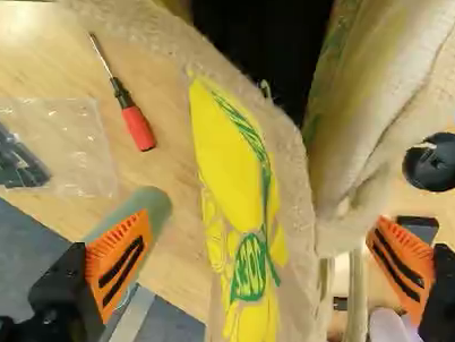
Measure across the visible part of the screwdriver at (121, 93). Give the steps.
True size: about 17.6 cm
Edge pixels: (91, 32), (149, 149)
Apparent size = sqrt((149 - 91)^2 + (149 - 32)^2) = 131 px
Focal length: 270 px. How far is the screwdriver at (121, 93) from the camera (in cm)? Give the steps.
Depth = focal length * true size / apparent size = 270 * 17.6 / 131 = 36.3 cm
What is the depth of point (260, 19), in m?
0.327
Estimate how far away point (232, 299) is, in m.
0.307
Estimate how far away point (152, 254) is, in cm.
51.5
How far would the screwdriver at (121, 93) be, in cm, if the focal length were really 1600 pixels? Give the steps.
Depth = focal length * true size / apparent size = 1600 * 17.6 / 131 = 215.0 cm
